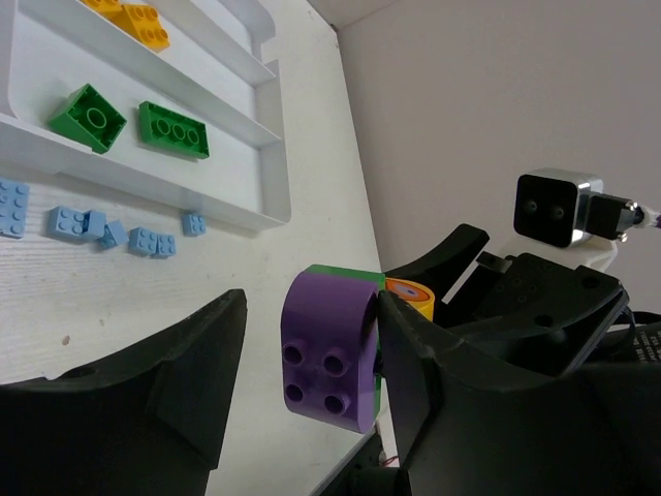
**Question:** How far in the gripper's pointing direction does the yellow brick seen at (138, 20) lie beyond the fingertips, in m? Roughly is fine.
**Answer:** The forward offset of the yellow brick seen at (138, 20) from the gripper's fingertips along the approach axis is 0.25 m.

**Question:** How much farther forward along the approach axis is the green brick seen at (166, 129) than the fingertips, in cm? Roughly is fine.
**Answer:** The axial distance from the jaws to the green brick seen at (166, 129) is 20 cm.

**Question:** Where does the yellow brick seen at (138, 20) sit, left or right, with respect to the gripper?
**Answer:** Relative to my fingers, the yellow brick seen at (138, 20) is on my left.

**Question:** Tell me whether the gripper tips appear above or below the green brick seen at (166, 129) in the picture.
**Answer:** The gripper tips appear below the green brick seen at (166, 129) in the picture.

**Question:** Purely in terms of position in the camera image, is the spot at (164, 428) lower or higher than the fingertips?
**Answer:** In the camera image, the spot at (164, 428) appears lower than the fingertips.

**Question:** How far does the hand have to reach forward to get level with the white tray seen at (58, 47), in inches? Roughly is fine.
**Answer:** The white tray seen at (58, 47) lies ahead of the gripper tips, along the gripper axis, by 8 in.

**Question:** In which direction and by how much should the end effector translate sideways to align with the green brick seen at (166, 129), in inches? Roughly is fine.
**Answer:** The left/right gap between the gripper fingers and the green brick seen at (166, 129) measures 5 in to the left.

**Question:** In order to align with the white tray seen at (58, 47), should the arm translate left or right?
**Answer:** To center on the white tray seen at (58, 47), the arm must translate left.

